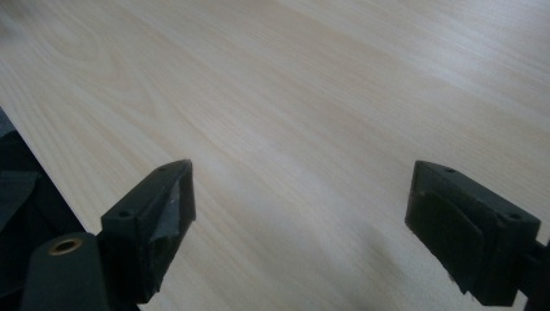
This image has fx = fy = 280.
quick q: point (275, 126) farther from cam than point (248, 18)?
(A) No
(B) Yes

A

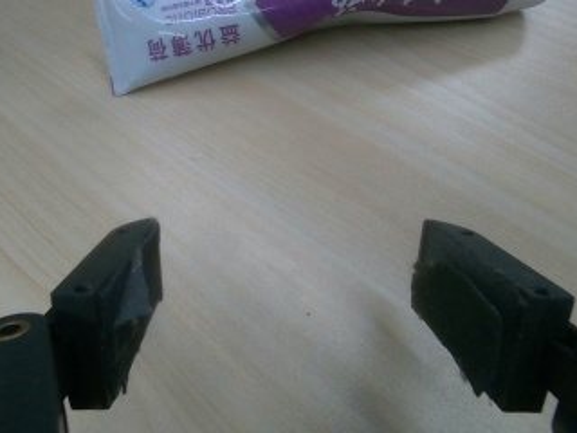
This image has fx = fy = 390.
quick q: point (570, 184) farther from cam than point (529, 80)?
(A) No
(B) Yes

A

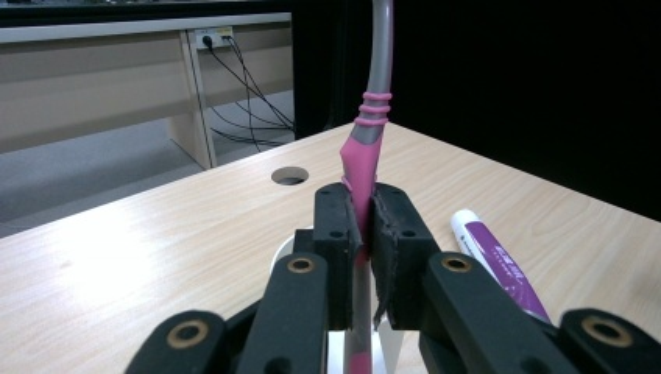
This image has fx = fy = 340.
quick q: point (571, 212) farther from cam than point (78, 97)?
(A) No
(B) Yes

A

